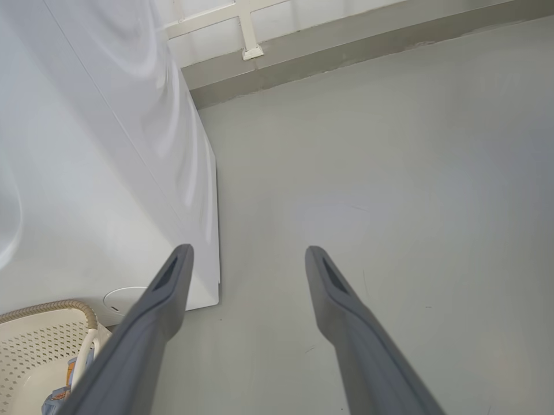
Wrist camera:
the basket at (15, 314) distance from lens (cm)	35
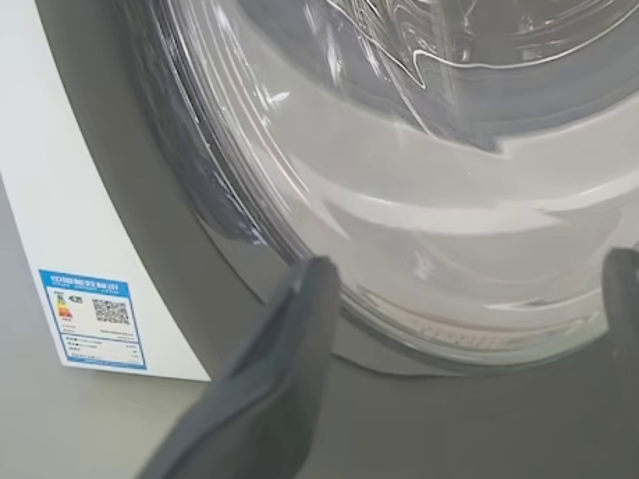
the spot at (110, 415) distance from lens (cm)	64
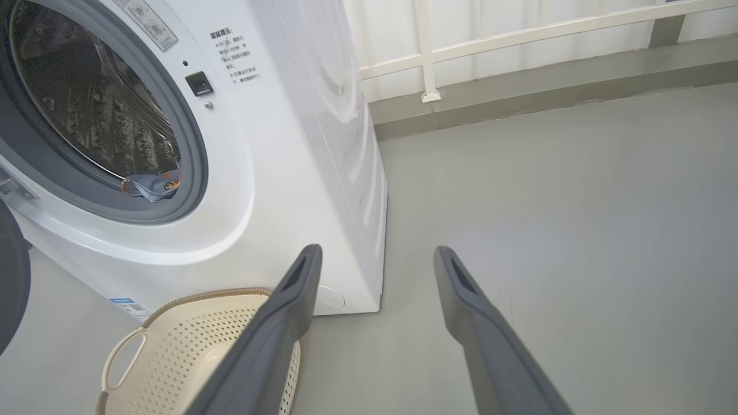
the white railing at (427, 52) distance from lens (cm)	96
